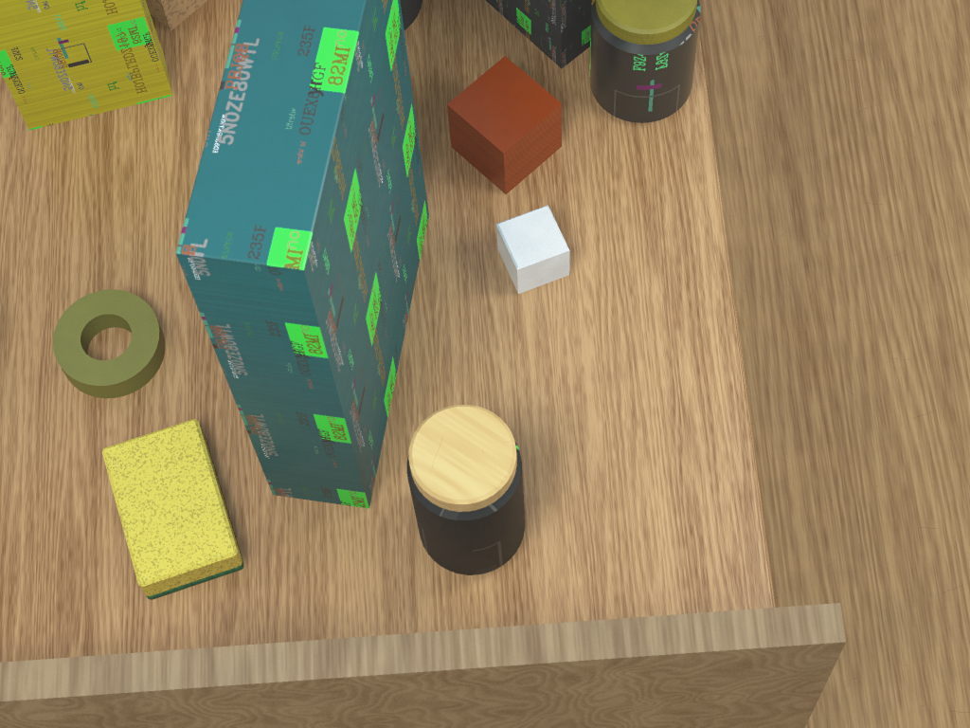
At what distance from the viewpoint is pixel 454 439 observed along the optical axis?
0.998m

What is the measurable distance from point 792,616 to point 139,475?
0.404 m

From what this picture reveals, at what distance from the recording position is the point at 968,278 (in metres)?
2.054

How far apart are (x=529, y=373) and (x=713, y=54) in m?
1.139

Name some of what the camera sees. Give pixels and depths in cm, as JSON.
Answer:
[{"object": "jar", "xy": [467, 489], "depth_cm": 98.5}, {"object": "sponge", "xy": [172, 509], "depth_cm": 108.4}]

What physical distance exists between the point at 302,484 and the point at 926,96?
1.292 meters

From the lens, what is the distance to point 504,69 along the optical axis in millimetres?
1177

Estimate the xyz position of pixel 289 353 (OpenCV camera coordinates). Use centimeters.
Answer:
(-9.7, -0.5, 91.8)

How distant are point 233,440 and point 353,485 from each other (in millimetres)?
98

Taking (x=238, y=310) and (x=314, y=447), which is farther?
(x=314, y=447)

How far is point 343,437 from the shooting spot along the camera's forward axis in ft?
3.314

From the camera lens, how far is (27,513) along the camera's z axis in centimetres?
111.7

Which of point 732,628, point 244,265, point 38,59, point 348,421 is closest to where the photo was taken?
point 244,265

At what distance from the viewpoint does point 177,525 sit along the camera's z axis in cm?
108.0

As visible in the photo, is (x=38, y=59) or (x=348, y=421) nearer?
(x=348, y=421)

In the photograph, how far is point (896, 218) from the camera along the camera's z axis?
6.853ft

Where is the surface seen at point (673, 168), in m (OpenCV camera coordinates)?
(0.122, -0.127, 1.201)

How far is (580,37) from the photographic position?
1222 millimetres
